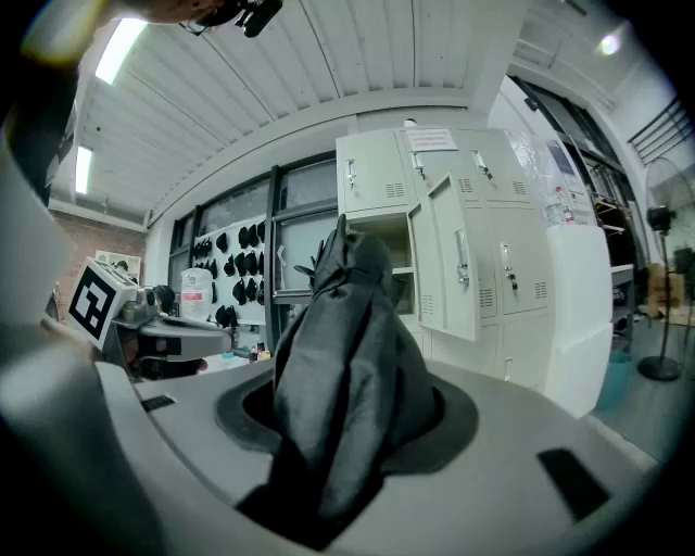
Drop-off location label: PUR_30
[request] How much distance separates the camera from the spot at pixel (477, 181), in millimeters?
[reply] 514 mm.
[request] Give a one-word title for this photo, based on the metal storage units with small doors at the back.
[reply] Lockers
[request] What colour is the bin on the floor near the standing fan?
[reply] The bin is teal.
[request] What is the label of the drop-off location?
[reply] It is PUR_30.
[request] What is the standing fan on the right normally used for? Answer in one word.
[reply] Cooling
